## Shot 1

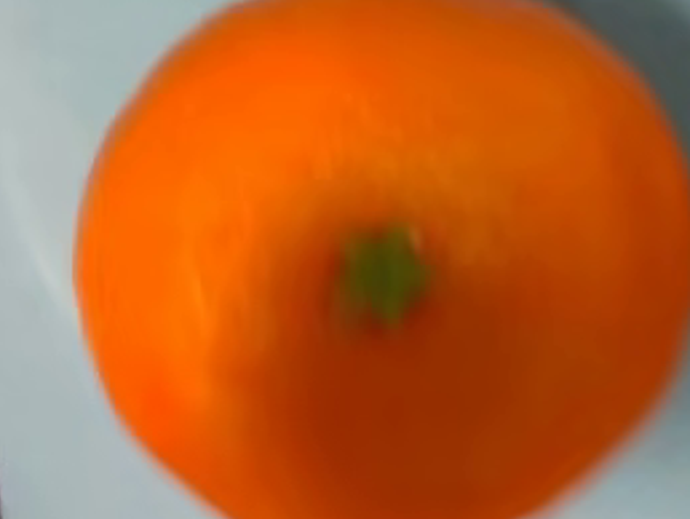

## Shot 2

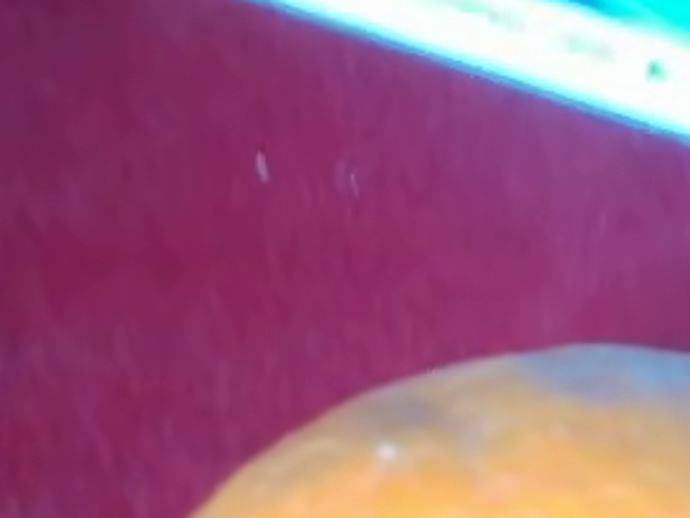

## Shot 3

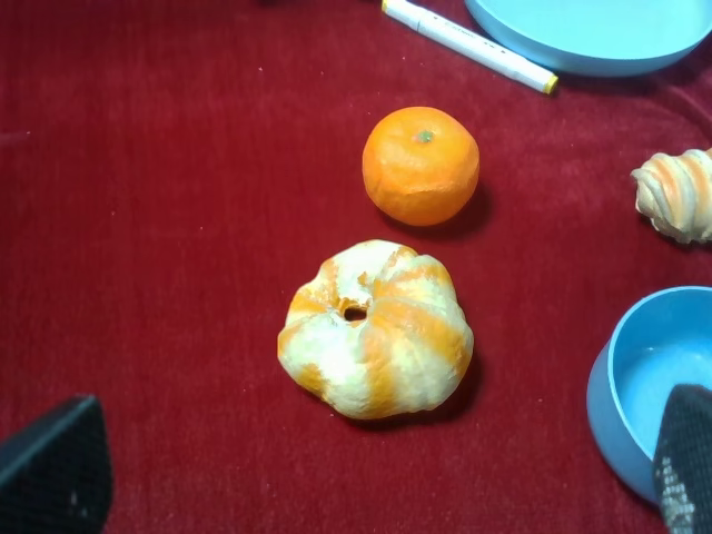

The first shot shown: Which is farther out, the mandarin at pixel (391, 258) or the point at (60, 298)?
the point at (60, 298)
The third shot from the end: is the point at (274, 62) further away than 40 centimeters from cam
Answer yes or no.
no
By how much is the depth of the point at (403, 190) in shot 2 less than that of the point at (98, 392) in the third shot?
8.4 centimeters
